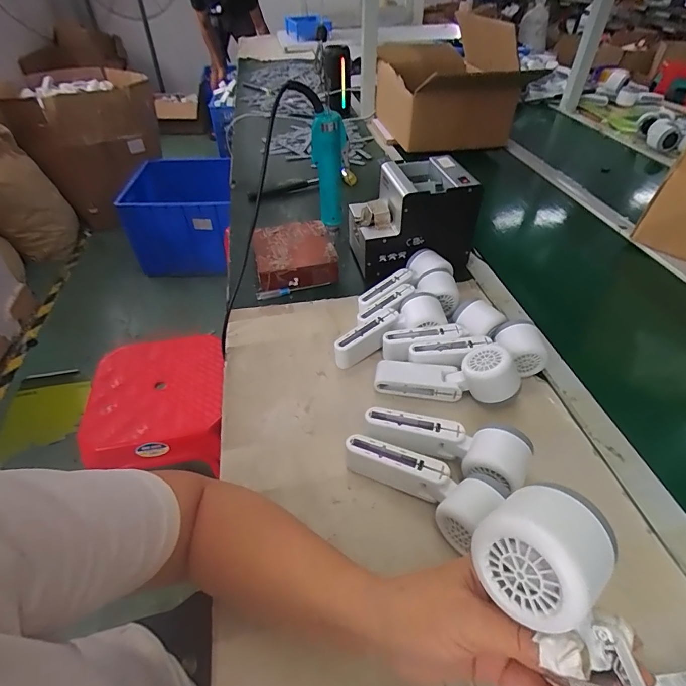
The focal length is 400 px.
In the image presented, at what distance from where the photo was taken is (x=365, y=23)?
1.104 metres

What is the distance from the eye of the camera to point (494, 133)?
104.1 cm

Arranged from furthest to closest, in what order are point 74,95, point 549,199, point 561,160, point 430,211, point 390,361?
1. point 74,95
2. point 549,199
3. point 561,160
4. point 430,211
5. point 390,361

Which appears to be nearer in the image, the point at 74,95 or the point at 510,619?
the point at 510,619

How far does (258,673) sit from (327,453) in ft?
0.638

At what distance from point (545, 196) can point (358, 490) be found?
1.587 meters

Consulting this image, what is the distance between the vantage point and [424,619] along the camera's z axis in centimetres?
23.2

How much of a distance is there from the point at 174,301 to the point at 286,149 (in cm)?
106.3

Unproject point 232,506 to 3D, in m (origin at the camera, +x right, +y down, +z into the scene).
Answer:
(-0.089, 0.133, 0.328)

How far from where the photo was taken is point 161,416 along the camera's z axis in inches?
32.27

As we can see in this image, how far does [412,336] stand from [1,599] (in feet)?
1.443

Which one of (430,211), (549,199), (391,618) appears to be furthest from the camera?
(549,199)

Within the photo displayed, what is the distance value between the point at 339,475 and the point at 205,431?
18.03 inches

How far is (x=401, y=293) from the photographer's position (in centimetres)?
58.5

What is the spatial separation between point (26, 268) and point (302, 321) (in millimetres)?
1881

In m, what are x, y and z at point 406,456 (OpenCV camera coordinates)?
(0.063, 0.112, 0.399)

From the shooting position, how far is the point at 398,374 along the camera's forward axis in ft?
1.652

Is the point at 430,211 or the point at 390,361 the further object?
the point at 430,211

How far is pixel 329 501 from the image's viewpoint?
40.4 cm

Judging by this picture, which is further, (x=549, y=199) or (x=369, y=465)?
(x=549, y=199)

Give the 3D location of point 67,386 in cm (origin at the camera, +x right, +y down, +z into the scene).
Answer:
(-97.8, 15.4, 143.3)

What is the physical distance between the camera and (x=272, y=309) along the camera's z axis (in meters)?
0.628

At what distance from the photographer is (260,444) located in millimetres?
455
